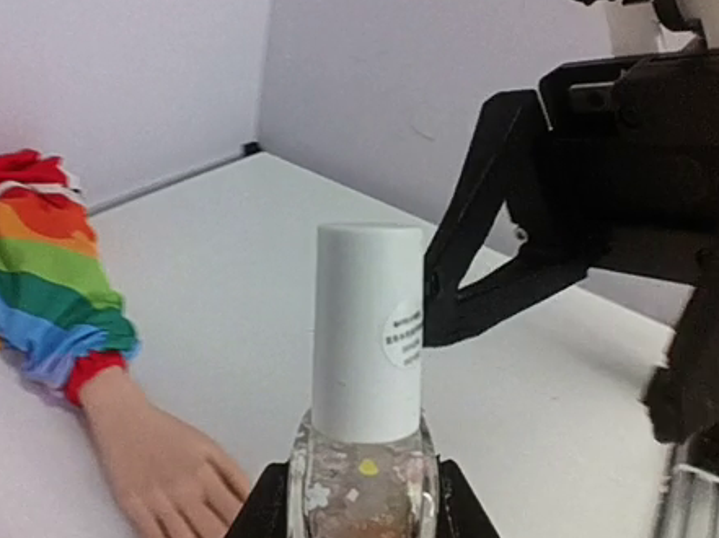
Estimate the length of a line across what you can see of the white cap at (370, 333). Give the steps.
Actual span ≈ 1.5 cm
Edges: (314, 333), (420, 334)
Span in the image = √((420 − 314)² + (334 − 333)²) = 106 px
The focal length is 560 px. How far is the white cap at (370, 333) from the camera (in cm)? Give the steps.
Depth = focal length × actual span / span in the image = 560 × 1.5 / 106 = 7.9 cm
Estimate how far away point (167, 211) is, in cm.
70.1
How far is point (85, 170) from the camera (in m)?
0.679
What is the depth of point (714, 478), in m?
0.390
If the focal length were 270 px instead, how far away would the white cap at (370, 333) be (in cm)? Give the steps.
Depth = focal length × actual span / span in the image = 270 × 1.5 / 106 = 3.8 cm
